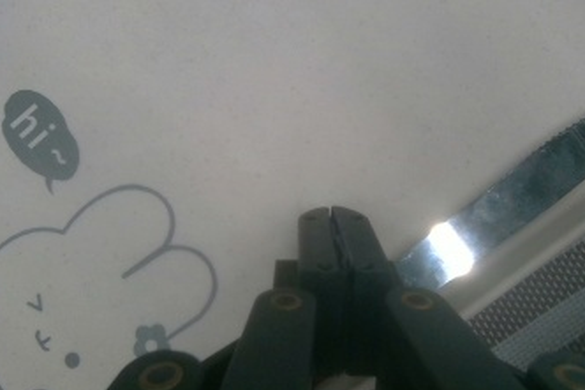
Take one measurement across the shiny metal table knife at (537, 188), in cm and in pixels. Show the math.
Real size ≈ 1.6 cm
Edges: (518, 164), (551, 205)
Apparent size = √((551 − 518)² + (205 − 164)²) = 53 px
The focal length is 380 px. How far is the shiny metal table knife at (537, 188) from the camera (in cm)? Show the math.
Depth = focal length × real size / apparent size = 380 × 1.6 / 53 = 11.5 cm
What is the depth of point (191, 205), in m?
0.118
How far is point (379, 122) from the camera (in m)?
0.120
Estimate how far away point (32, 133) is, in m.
0.120
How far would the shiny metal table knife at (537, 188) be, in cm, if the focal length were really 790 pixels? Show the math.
Depth = focal length × real size / apparent size = 790 × 1.6 / 53 = 23.8 cm
